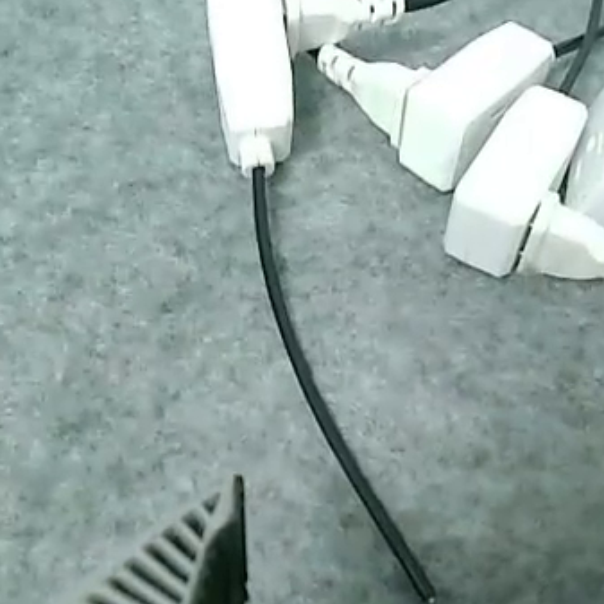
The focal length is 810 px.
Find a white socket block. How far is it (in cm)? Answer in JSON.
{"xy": [518, 167], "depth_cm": 18.3}
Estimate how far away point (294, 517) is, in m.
0.176
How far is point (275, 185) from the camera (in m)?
0.203
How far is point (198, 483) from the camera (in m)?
0.177
